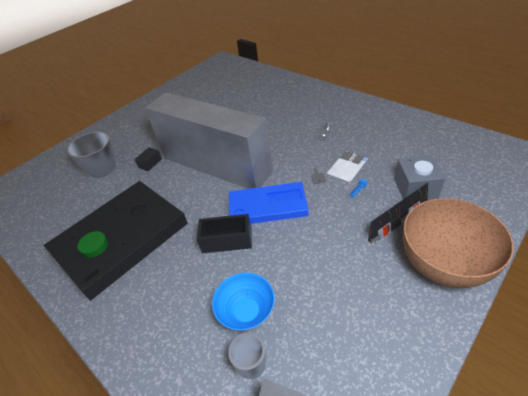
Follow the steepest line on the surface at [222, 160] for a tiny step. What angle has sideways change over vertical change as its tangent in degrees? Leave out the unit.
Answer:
0
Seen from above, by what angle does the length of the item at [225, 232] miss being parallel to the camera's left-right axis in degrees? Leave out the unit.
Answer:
2
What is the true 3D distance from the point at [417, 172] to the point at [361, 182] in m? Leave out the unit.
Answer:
0.105
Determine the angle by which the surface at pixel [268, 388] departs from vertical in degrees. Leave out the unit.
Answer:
60
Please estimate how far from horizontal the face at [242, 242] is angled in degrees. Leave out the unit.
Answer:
90
